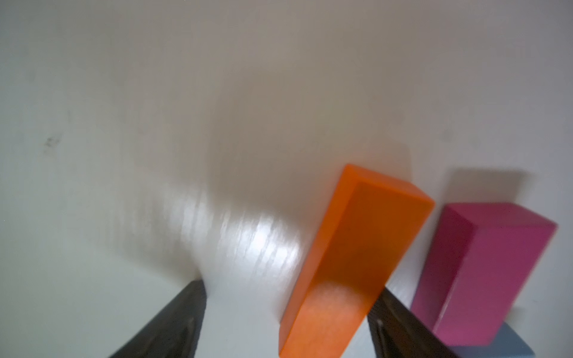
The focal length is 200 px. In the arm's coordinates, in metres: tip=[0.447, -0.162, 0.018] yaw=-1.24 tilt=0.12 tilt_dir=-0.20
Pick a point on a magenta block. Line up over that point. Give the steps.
Magenta block: pixel (492, 237)
Spot straight below the gripper: (286, 291)
Offset right in the picture ~ 0.071 m
Offset up in the picture ~ 0.038 m
Picture right, in the arm's axes = (cos(yaw), sin(yaw)) = (cos(-1.24), sin(-1.24)) = (0.325, -0.946)
Picture up, in the arm's axes = (-sin(yaw), cos(yaw)) = (0.946, 0.325)
Move = offset right * picture right + offset up * picture up = 0.071 * (0.325, -0.946) + 0.038 * (0.946, 0.325) = (0.059, -0.055) m
New position = tip + move = (0.447, -0.162) + (0.059, -0.055) = (0.506, -0.217) m
Distance to move = sqrt(0.059**2 + (-0.055)**2) = 0.081 m
Already lined up (within 0.02 m)? 0.081 >= 0.02, so no
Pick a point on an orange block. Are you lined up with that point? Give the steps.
Orange block: pixel (379, 210)
Spot straight below the gripper: (286, 291)
Offset right in the picture ~ 0.028 m
Offset up in the picture ~ 0.050 m
Picture right, in the arm's axes = (cos(yaw), sin(yaw)) = (cos(-1.24), sin(-1.24)) = (0.325, -0.946)
Picture up, in the arm's axes = (-sin(yaw), cos(yaw)) = (0.946, 0.325)
Move = offset right * picture right + offset up * picture up = 0.028 * (0.325, -0.946) + 0.050 * (0.946, 0.325) = (0.056, -0.010) m
New position = tip + move = (0.447, -0.162) + (0.056, -0.010) = (0.503, -0.172) m
Distance to move = sqrt(0.056**2 + (-0.010)**2) = 0.057 m
Lined up (within 0.02 m)? 0.057 >= 0.02, so no
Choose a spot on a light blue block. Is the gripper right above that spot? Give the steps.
Light blue block: pixel (508, 346)
Spot straight below the gripper: (286, 291)
Offset right in the picture ~ 0.108 m
Offset up in the picture ~ -0.027 m
Picture right, in the arm's axes = (cos(yaw), sin(yaw)) = (cos(-1.24), sin(-1.24)) = (0.325, -0.946)
Picture up, in the arm's axes = (-sin(yaw), cos(yaw)) = (0.946, 0.325)
Move = offset right * picture right + offset up * picture up = 0.108 * (0.325, -0.946) + (-0.027) * (0.946, 0.325) = (0.010, -0.111) m
New position = tip + move = (0.447, -0.162) + (0.010, -0.111) = (0.457, -0.273) m
Distance to move = sqrt(0.010**2 + (-0.111)**2) = 0.111 m
Lined up (within 0.02 m)? 0.111 >= 0.02, so no
